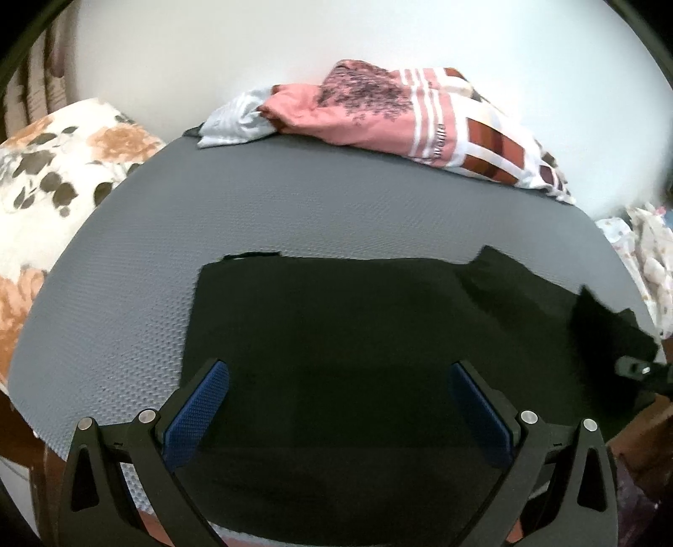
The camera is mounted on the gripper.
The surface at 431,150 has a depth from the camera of 15.2 inches.
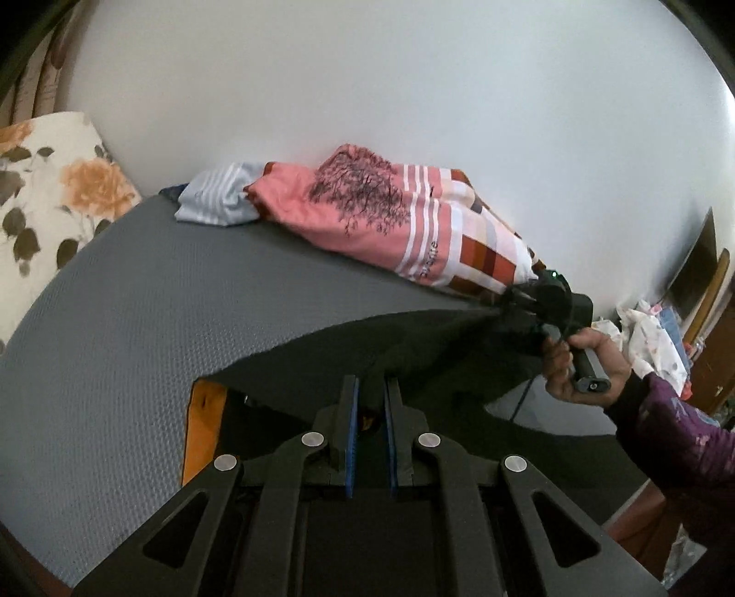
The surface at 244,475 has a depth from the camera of 2.6 inches.
